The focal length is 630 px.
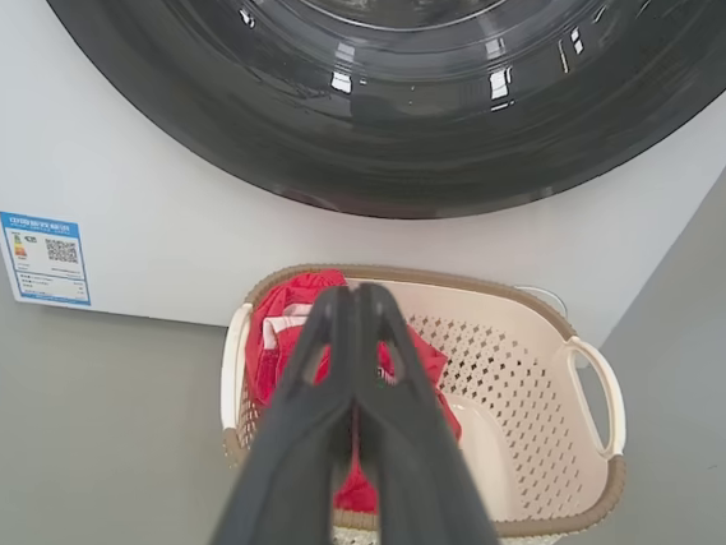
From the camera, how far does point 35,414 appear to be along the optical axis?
580 millimetres

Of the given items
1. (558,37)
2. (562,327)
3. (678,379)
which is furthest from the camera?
(678,379)

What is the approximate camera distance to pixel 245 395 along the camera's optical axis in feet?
1.573

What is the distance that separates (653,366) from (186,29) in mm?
664

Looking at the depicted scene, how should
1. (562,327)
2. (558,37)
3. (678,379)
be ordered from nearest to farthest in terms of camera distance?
(558,37) → (562,327) → (678,379)

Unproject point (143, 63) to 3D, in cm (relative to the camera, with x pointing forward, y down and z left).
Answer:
(41.2, -14.3, 14.8)

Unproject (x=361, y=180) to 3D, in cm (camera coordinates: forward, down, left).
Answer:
(47.5, -7.1, -0.1)

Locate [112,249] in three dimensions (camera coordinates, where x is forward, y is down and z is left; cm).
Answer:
(57.9, -2.1, 23.3)

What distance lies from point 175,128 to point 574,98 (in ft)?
0.941

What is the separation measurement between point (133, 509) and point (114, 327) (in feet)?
0.675

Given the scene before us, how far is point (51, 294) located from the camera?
0.623m

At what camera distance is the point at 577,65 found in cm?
42.0

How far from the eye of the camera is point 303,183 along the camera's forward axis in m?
0.478

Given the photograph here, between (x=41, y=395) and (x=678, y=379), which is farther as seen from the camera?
(x=678, y=379)

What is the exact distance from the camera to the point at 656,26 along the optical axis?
395 millimetres

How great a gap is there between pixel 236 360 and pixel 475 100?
25.7cm

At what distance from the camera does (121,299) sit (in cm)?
62.7

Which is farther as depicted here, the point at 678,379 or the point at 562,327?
the point at 678,379

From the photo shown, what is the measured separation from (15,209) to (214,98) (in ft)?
0.805

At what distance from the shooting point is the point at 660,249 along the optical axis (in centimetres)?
57.7

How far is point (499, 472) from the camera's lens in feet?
2.021

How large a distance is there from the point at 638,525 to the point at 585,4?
0.487 m
